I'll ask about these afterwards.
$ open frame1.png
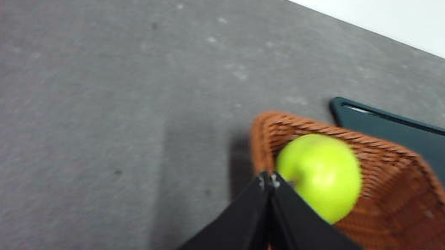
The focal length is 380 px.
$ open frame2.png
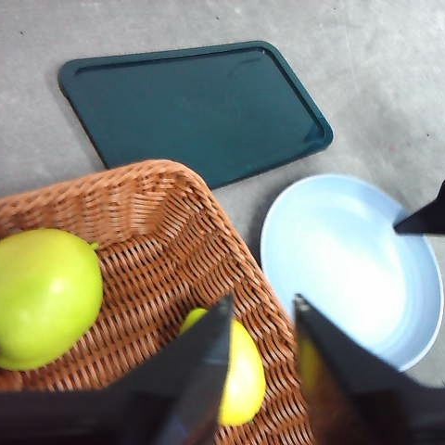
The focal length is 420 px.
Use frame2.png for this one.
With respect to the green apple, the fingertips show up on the right side of the frame.
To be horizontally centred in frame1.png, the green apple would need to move left.
